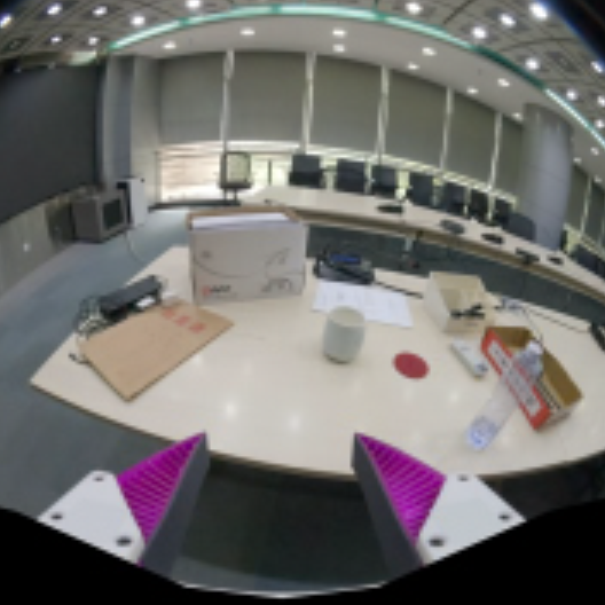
(1) checking depth order, the white box at x=245, y=259 or the flat brown cardboard sheet at x=149, y=345 nearer the camera? Return JSON.
Solution: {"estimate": "flat brown cardboard sheet"}
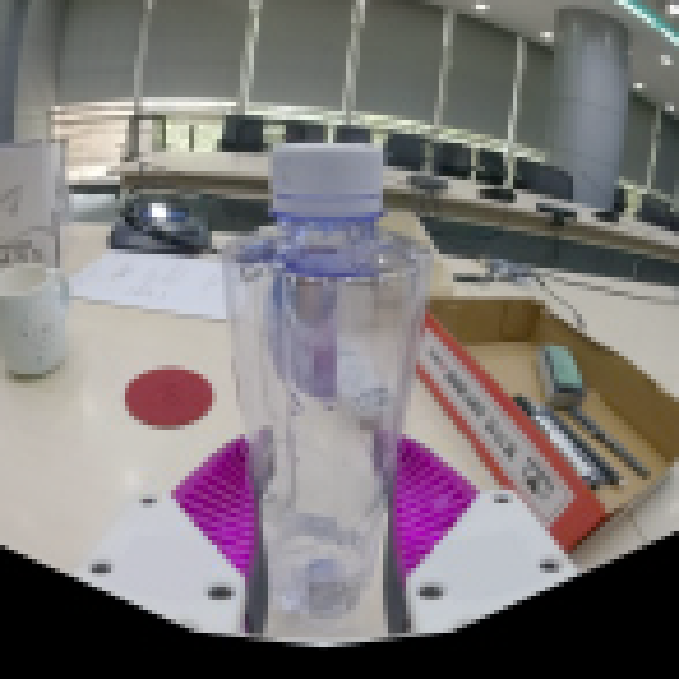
(2) checking depth order, the spot at pixel x=80, y=538 or the white cup at x=30, y=321 nearer the camera? Return JSON.
Solution: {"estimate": "spot at pixel x=80, y=538"}
